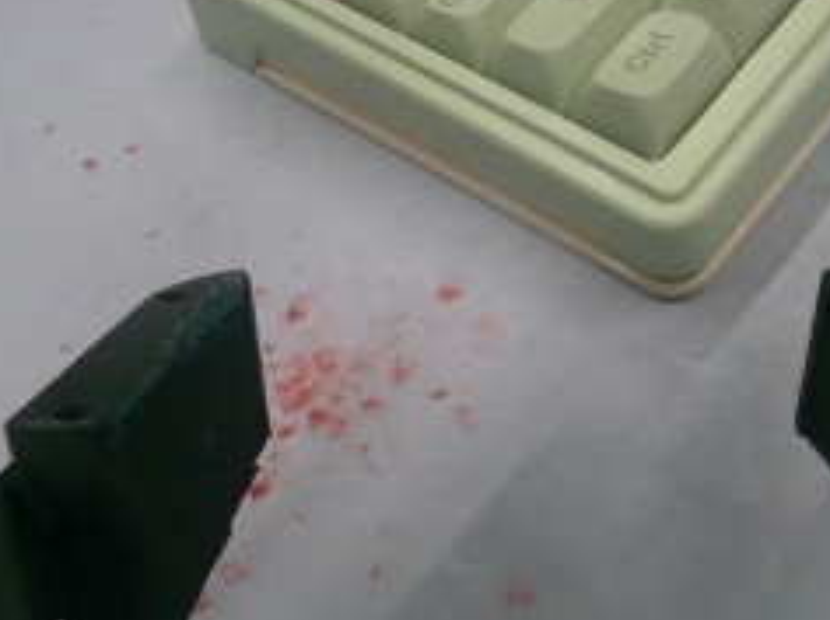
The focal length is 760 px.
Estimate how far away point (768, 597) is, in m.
0.11
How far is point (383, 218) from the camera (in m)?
0.16
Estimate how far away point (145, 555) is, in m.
0.07
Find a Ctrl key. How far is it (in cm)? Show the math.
Position in the image: (667, 57)
Endpoints: (609, 136), (703, 23)
Apparent size = √((703 - 609)² + (136 - 23)²) = 147 px
Physical size ≈ 2.2 cm
Distance = focal length × physical size / apparent size = 760 × 2.2 / 147 = 11.4 cm
